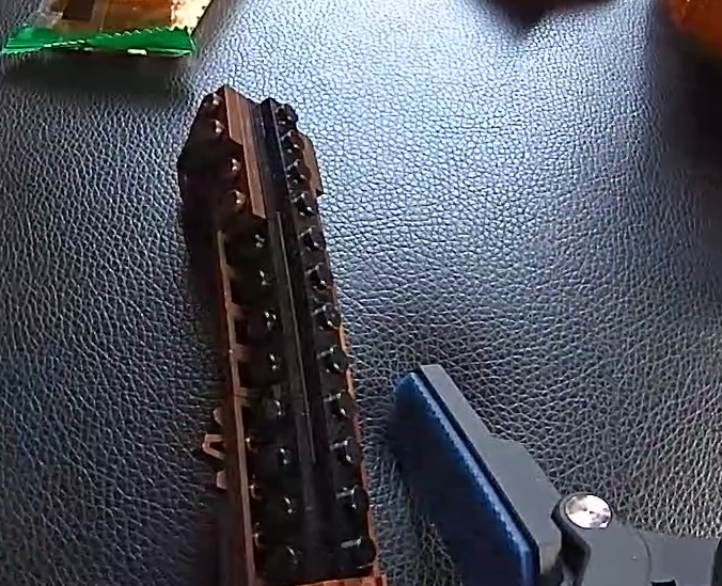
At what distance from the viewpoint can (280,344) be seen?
108mm

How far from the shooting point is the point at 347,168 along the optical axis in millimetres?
160

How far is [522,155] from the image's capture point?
0.548ft

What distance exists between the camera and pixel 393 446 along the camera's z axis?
0.125 metres

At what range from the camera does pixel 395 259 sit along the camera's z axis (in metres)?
0.147

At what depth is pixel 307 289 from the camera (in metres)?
0.113

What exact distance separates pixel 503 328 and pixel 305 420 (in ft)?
0.183

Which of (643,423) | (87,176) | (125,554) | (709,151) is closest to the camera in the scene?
(125,554)

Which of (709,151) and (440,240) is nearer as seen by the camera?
(440,240)

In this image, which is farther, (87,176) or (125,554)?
(87,176)

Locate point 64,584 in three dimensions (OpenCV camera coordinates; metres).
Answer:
(-0.050, 0.056, 0.105)

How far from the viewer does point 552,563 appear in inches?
3.06

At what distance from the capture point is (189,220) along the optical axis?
14.7 cm

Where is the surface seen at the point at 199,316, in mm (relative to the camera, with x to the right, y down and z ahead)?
(-34, 5, 136)

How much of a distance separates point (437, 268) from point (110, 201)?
0.079 m

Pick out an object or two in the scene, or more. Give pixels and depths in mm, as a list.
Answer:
- long dark-brown brick bar (272,353): 108 mm

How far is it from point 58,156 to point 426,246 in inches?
3.80

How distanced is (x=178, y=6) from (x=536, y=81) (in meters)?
0.107
